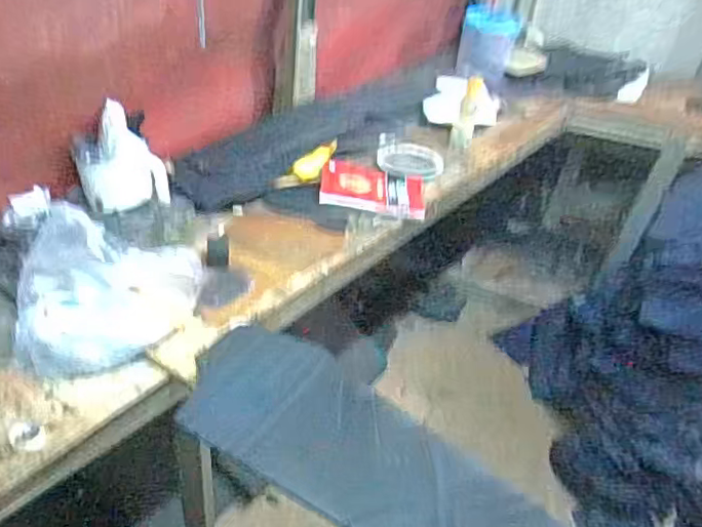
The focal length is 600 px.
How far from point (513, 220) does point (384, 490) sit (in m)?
2.222

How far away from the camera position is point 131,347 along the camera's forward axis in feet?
3.089

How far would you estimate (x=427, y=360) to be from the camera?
95.06 inches

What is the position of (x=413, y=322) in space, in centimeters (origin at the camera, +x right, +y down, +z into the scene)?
(23.2, 24.5, 245.0)

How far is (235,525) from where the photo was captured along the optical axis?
1.534 m

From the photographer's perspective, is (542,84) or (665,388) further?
(542,84)

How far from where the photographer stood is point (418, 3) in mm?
2341

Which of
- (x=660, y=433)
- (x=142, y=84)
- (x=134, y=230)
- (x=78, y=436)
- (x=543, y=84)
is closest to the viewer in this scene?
(x=78, y=436)

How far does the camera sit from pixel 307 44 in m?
1.707

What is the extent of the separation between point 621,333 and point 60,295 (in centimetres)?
188.9

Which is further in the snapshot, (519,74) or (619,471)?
(519,74)

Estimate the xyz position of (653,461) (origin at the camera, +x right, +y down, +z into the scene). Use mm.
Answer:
(884, 602, 1880)

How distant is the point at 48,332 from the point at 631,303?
1.917m

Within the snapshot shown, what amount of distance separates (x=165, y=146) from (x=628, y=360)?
5.305 ft

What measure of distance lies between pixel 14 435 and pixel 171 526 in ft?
2.627

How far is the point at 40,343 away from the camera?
862mm

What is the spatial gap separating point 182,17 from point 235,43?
6.95 inches

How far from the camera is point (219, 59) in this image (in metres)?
1.520

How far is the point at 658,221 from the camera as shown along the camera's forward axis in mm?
2275

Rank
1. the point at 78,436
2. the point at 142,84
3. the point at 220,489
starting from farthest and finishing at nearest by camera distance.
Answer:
the point at 220,489, the point at 142,84, the point at 78,436

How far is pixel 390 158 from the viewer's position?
67.66 inches

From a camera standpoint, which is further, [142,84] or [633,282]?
[633,282]

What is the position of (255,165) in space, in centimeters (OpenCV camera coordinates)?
(-24.6, -23.7, 151.0)
